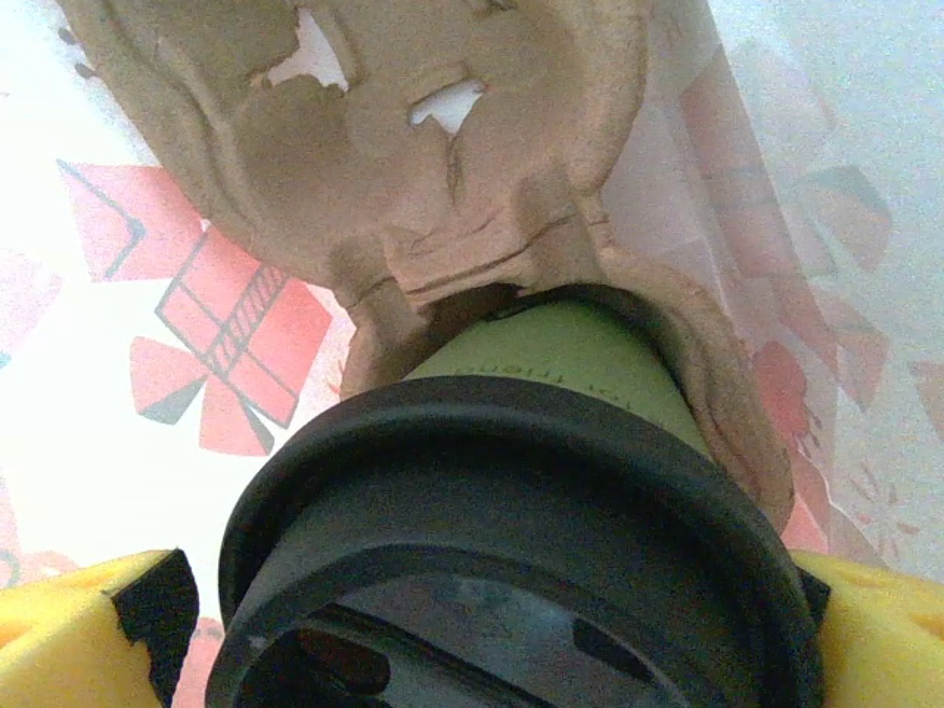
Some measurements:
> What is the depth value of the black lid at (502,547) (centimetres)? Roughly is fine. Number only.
7
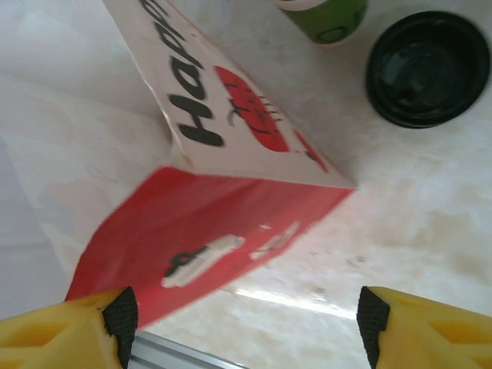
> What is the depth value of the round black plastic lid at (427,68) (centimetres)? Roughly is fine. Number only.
25
